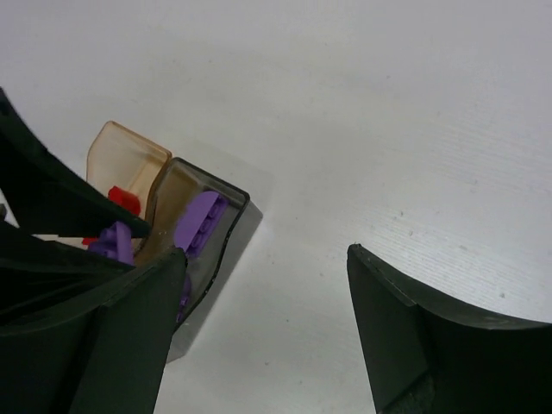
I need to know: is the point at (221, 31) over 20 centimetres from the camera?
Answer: Yep.
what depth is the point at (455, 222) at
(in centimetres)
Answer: 29.1 centimetres.
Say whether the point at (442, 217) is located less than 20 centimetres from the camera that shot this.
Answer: Nope.
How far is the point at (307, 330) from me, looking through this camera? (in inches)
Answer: 11.6 inches.
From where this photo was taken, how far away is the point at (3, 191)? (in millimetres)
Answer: 183 millimetres.
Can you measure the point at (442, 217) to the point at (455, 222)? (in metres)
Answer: 0.011 metres.
